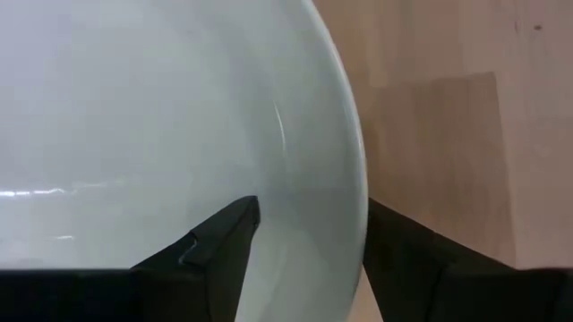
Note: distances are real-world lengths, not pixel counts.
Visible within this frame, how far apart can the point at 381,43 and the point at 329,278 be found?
0.08 metres

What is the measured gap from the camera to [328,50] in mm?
90

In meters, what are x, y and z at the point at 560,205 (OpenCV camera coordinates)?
(0.094, 0.016, 0.098)

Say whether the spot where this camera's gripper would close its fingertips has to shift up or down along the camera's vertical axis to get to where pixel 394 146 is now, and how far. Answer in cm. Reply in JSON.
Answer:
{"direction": "up", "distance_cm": 2.3}

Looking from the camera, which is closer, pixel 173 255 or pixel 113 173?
pixel 173 255

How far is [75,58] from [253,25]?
0.07m

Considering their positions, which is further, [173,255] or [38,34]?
[38,34]

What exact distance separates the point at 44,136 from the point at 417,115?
0.14 metres

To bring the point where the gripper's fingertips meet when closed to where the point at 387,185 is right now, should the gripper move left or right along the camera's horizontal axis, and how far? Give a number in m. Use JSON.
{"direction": "right", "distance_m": 0.026}

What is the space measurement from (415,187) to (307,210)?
0.130ft

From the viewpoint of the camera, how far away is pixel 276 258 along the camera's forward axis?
0.11m

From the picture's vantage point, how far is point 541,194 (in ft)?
0.32

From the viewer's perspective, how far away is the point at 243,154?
0.353ft

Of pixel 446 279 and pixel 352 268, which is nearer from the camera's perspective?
pixel 446 279

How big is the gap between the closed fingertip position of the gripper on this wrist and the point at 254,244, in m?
0.03

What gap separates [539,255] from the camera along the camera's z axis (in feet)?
0.33

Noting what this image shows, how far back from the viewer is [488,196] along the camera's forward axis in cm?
10.1

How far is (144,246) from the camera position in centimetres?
11.3

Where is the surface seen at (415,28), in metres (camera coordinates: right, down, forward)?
(0.045, -0.045, 0.100)

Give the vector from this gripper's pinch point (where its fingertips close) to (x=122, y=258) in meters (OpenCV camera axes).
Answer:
(-0.075, 0.021, 0.006)

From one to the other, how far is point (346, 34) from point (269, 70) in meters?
0.03

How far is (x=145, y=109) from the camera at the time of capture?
0.353 ft

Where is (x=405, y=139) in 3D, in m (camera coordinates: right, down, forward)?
(0.043, -0.007, 0.103)

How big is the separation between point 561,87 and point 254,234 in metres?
0.12

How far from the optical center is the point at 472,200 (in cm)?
10.1
